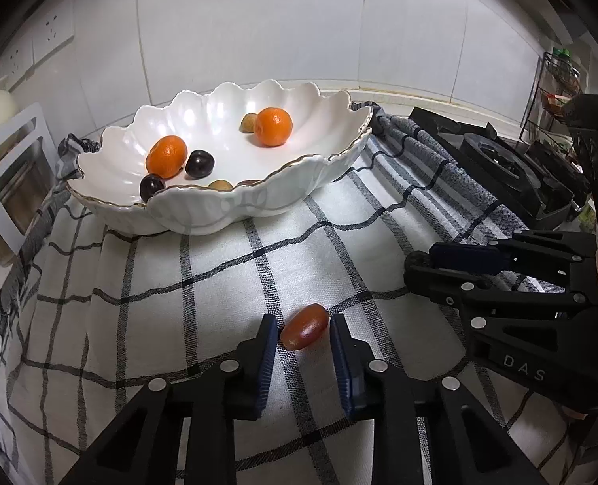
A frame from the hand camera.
what is distance of the red oval fruit at (305, 332) to the camera
Report lengths in millimeters.
The depth is 117 mm.
At what distance from the camera does the checked cloth at (227, 275) appear in millimeters?
152 mm.
Please verify whether the lens is less than 290 mm from the white bowl at (235, 211). (Y/N)
Y
How far is the red oval fruit at (305, 332) to the white bowl at (235, 211) in millimeters?
About 76 mm, straight-line.
How far away does pixel (369, 449) sit from the point where this was shot in millimeters?
It's about 82 mm away.
